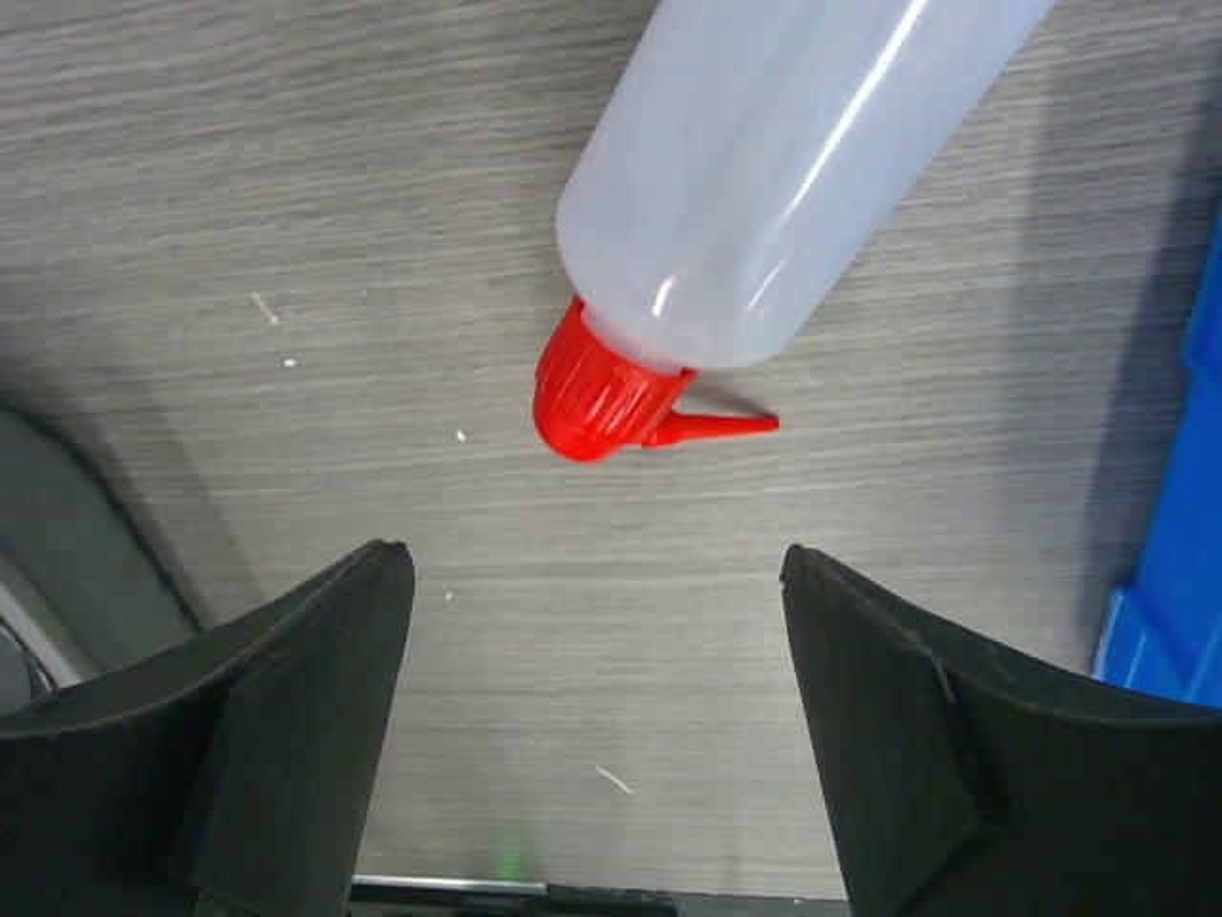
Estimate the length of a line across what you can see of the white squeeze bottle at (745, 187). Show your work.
Actual size ≈ 5.3 cm
Edge pixels: (612, 100), (852, 257)
Size in the image = √((852 - 612)² + (257 - 100)²) = 287 px
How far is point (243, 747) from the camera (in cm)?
8.0
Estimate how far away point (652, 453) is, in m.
0.231
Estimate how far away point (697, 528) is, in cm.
24.6
